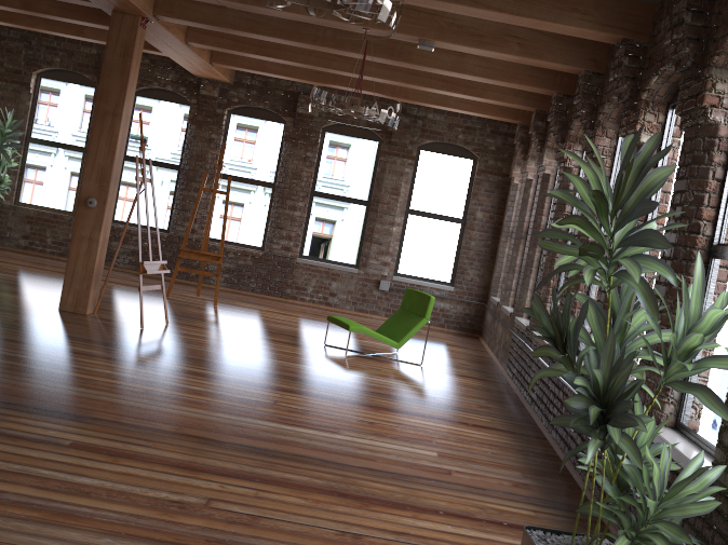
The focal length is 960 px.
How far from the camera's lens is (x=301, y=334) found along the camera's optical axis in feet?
37.5

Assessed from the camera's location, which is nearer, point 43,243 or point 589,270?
point 589,270

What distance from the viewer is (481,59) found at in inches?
379

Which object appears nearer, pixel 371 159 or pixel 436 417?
pixel 436 417

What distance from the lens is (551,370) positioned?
4.01 metres

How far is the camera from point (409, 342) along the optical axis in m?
12.5

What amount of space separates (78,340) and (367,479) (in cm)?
378

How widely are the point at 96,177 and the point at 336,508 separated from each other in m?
5.86

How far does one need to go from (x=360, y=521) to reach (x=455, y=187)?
403 inches

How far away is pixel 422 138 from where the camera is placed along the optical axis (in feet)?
47.4

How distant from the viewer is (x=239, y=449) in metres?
5.86

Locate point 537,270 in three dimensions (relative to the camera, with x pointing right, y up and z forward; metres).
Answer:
(2.02, 0.02, 11.07)

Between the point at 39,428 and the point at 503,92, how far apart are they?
7178 mm

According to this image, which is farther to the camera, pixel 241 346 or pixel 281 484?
pixel 241 346

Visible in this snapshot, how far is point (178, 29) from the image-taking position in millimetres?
10827

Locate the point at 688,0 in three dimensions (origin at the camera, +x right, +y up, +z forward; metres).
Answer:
(1.82, 1.53, 5.24)

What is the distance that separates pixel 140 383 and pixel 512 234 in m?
7.93

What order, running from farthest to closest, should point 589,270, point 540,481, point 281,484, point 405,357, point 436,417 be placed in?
point 405,357
point 436,417
point 540,481
point 281,484
point 589,270

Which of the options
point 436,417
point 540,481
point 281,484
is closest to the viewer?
point 281,484

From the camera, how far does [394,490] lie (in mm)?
5571

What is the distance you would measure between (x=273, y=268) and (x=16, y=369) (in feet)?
25.8

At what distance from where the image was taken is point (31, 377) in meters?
6.79

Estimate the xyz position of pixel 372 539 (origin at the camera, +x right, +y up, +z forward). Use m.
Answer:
(0.04, -1.29, 4.68)
